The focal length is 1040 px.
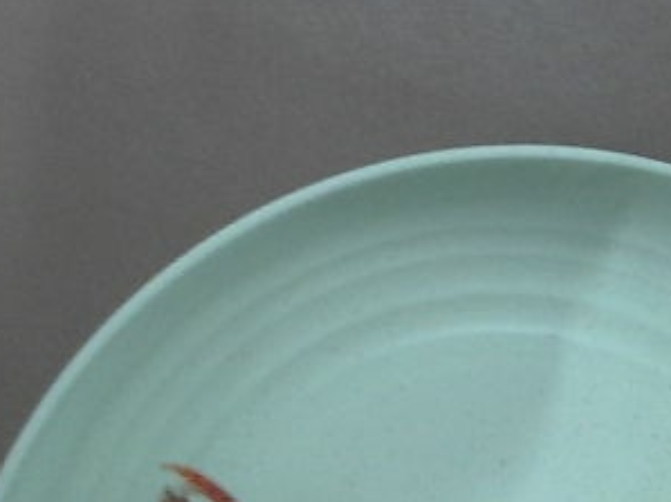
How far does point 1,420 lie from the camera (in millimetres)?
234

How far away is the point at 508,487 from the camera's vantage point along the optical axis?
229mm

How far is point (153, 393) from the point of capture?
0.212m

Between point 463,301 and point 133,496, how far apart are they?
0.080 metres

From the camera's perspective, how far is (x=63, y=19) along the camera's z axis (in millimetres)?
232

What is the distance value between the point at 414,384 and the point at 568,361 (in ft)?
0.111

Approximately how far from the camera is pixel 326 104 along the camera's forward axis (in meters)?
0.235

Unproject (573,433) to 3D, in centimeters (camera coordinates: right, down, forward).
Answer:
(5.1, 3.9, 23.0)

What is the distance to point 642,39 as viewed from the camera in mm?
237

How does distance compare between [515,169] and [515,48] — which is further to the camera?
[515,48]

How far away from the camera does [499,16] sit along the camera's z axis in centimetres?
23.6

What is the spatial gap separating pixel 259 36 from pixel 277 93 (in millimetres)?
14

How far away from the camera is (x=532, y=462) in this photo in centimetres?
22.9

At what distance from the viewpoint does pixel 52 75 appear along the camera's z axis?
0.761 feet

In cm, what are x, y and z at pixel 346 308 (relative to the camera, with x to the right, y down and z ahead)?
(0.2, 1.2, 22.2)

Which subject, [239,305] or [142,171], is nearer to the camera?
[239,305]

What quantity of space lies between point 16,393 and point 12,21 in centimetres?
8.5

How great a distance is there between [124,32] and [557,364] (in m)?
0.122

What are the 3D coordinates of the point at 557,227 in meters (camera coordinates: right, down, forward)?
(0.046, -0.005, 0.220)

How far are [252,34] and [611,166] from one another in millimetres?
85
